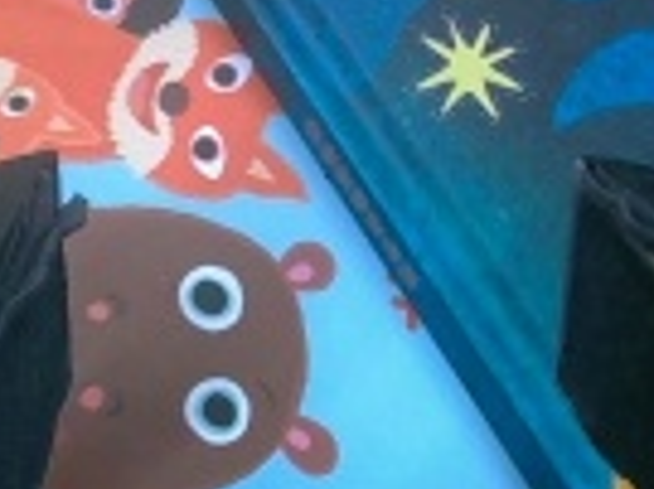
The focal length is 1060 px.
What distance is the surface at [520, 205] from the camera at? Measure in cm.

15.7 cm.

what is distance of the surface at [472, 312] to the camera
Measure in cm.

14.9 cm.

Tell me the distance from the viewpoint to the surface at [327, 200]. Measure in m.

0.158 m.

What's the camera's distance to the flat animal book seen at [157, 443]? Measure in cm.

13.8 cm.

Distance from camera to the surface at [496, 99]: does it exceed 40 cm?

No.

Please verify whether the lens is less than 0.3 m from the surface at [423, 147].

Yes.

